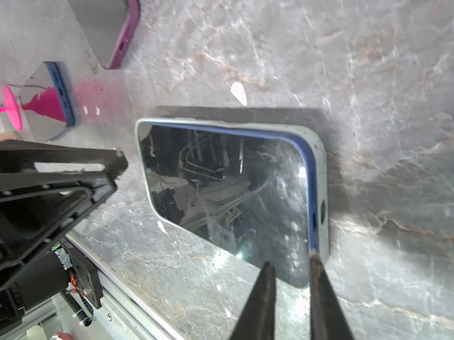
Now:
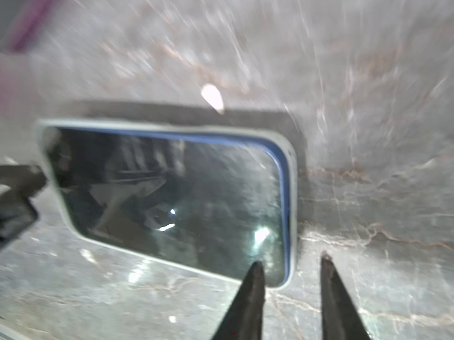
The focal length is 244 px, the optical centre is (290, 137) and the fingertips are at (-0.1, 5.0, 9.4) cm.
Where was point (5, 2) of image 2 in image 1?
[108, 32]
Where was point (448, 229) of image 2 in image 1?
out of view
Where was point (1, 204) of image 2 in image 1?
[92, 175]
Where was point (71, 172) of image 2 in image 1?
[154, 160]
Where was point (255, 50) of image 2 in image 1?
[268, 47]
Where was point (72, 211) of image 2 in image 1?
[151, 190]
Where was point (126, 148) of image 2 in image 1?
[189, 141]
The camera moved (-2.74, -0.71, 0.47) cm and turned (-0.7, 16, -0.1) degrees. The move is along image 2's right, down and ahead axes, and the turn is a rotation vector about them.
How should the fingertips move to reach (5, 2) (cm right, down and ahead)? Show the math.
In image 1: (108, 32)
Lens distortion: small
Without the rotation = (108, 32) rotated by (0.7, -16, 0.1) degrees = (-32, -7)
Disparity in x = -32 - 5 = -37 px
Pixels from centre = -32 - 290 = -322 px
Depth = (focal length × move right - pixels from centre × move ahead) / disparity = (244 × (-2.74) - (-322) × 0.47) / (-37) = (-668.56 - (-151.34)) / (-37) = -517.22 / (-37) = 14.0 cm
Right of the camera ≈ -16.5 cm
Down from the camera ≈ -7.3 cm
Offset = (right, down, depth) - fingertips = (-16.5, -7.3, 14.0) - (-0.1, 5.0, 9.4) = (-16.4, -12.3, 4.6) cm
Is that point where the fingertips would close? no
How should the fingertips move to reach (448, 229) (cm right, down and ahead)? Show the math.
In image 1: out of view, so can't triangulate
Estimated depth ≈ 9.8 cm
Right of the camera ≈ 6.4 cm
Down from the camera ≈ 3.5 cm
Offset = (right, down, depth) - fingertips = (6.4, 3.5, 9.8) - (-0.1, 5.0, 9.4) = (6.5, -1.5, 0.4) cm
Is that point where the fingertips would close? no
